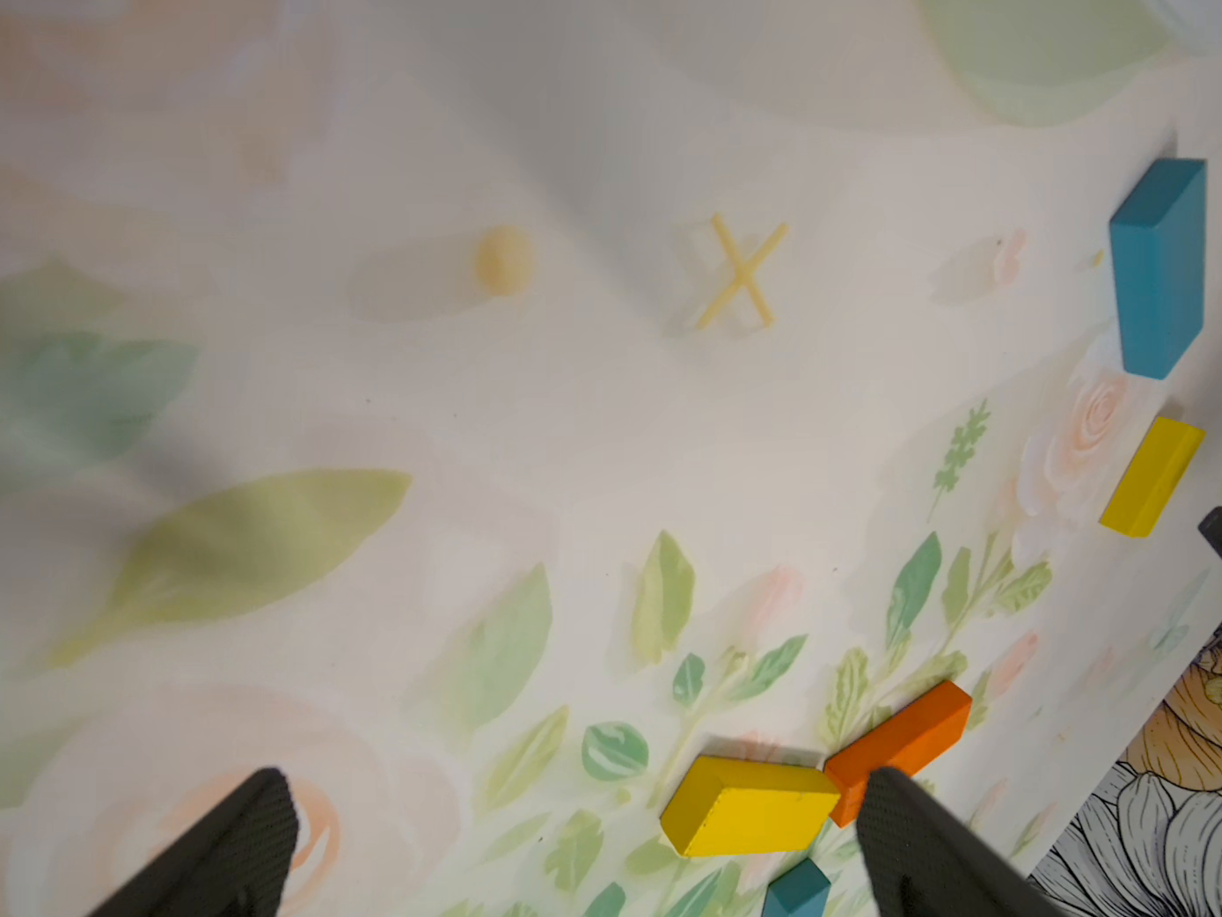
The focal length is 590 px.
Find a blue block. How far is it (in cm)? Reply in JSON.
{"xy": [1157, 231], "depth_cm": 20.9}
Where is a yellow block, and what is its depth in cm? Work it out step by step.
Pixel: (746, 806)
Edges: (744, 853), (755, 762)
Size in the image = sqrt((755 - 744)**2 + (853 - 762)**2) = 92 px
Actual size ~ 3.6 cm
Depth = focal length * actual size / size in the image = 590 * 3.6 / 92 = 23.1 cm
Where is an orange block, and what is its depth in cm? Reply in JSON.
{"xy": [911, 740], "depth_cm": 27.4}
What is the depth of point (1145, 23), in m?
0.18
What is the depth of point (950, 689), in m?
0.29
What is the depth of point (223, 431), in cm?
10.2
